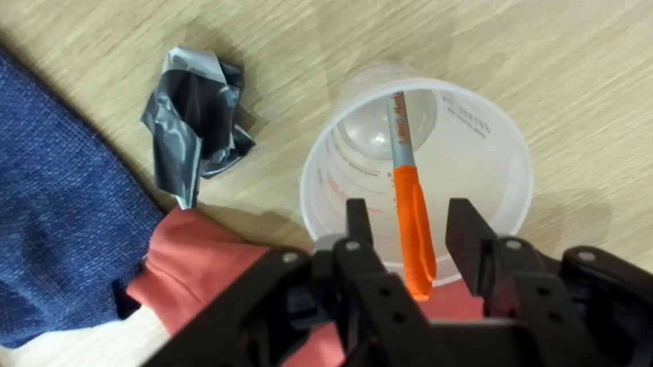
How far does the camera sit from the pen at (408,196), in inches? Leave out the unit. 7.9
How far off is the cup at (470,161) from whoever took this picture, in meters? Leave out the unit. 0.216
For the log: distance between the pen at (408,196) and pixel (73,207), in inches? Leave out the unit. 8.8
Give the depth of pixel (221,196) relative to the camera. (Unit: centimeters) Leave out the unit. 29.2
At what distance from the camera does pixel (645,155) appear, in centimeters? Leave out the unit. 28.2
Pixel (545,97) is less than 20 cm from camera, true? no
